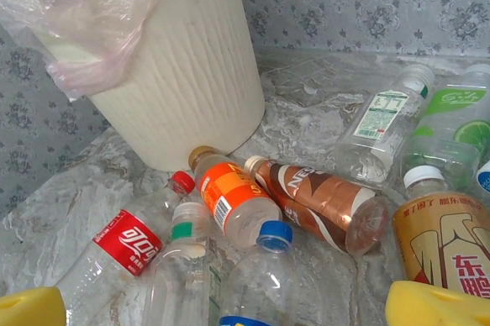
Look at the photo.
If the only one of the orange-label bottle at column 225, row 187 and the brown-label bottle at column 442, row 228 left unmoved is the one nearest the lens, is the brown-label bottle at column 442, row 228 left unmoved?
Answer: yes
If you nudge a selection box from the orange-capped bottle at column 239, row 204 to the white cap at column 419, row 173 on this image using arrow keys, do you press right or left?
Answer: right
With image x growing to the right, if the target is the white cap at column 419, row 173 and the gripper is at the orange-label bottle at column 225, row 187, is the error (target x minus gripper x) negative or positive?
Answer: positive
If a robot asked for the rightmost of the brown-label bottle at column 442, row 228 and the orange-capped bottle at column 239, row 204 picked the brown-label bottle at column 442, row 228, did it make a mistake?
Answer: no
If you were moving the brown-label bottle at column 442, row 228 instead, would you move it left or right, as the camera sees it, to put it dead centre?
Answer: left
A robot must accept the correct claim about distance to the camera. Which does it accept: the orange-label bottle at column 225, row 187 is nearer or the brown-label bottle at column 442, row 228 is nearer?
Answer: the brown-label bottle is nearer
